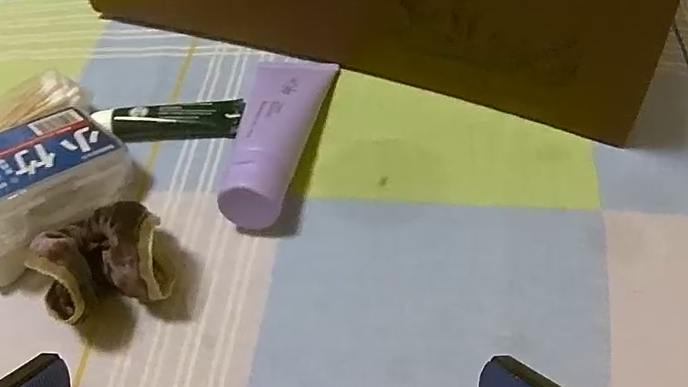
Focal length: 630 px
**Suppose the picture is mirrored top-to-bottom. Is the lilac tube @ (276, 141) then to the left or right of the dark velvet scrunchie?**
right

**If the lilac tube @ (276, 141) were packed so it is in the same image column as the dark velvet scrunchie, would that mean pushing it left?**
yes

